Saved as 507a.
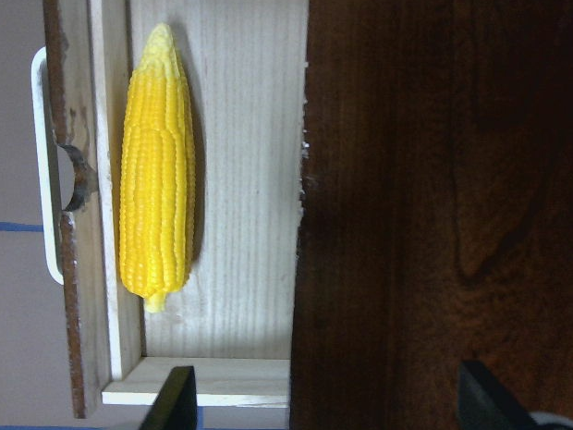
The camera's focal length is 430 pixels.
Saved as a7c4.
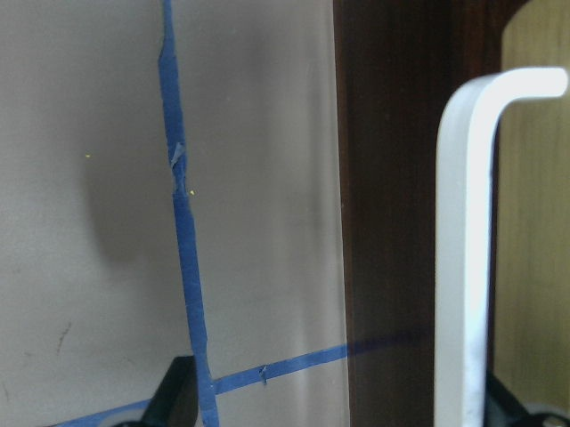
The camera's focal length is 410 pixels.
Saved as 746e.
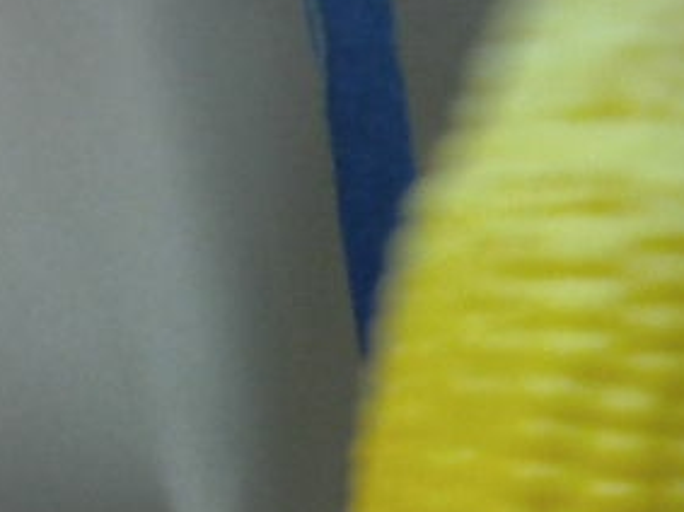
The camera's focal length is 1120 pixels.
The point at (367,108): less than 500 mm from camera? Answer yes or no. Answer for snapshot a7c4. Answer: yes
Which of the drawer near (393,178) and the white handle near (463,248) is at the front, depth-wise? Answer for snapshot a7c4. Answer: the white handle
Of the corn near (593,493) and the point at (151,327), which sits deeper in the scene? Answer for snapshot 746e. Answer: the point at (151,327)
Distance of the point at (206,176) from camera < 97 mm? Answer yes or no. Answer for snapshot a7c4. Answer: no
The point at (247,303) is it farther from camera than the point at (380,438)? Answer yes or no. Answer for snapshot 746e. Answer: yes
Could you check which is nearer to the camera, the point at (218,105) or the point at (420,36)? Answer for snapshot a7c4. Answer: the point at (420,36)
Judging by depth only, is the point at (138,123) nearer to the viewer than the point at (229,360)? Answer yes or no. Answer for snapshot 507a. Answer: yes
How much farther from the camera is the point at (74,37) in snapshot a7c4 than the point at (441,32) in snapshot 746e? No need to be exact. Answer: 71 mm
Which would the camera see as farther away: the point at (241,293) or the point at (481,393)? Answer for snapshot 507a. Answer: the point at (241,293)
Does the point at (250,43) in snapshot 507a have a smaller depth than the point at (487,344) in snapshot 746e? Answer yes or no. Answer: no
